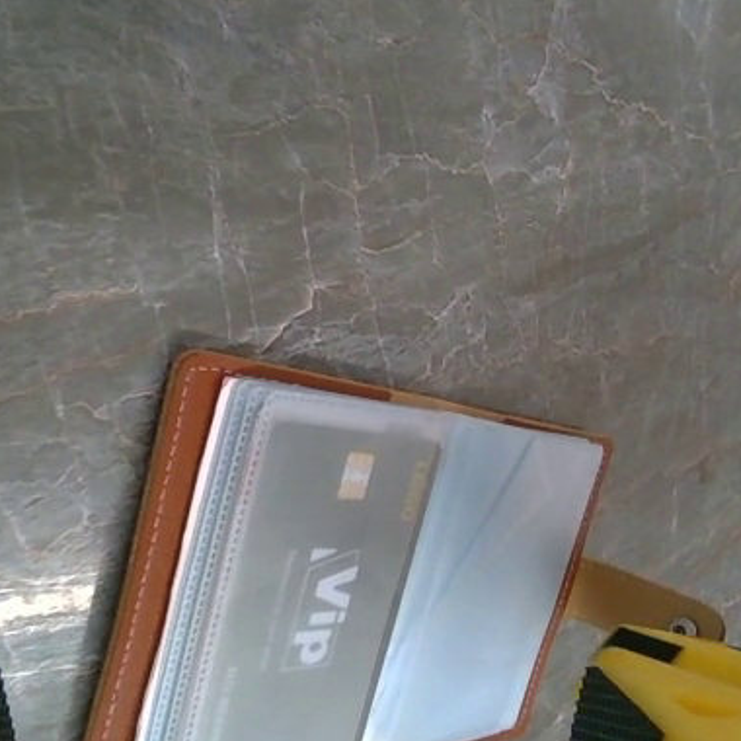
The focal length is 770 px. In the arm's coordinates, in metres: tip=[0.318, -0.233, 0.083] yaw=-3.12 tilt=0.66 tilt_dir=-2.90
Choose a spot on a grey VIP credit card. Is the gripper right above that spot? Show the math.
Grey VIP credit card: at (320, 603)
Going straight down, the gripper lands at: (71, 510)
Gap right in the image: about 0.051 m
Gap up in the image: about -0.034 m
Image right, in the arm's axes = (cos(yaw), sin(yaw)) = (cos(-3.12), sin(-3.12)) = (-1.000, -0.022)
Image up, in the arm's axes = (-sin(yaw), cos(yaw)) = (0.022, -1.000)
Move = gap right * image right + gap up * image up = 0.051 * (-1.000, -0.022) + (-0.034) * (0.022, -1.000) = (-0.052, 0.033) m
New position = tip + move = (0.318, -0.233) + (-0.052, 0.033) = (0.266, -0.200) m
Distance to move = sqrt((-0.052)^2 + 0.033^2) = 0.062 m
Lined up (within 0.02 m)? 0.062 >= 0.02, so no
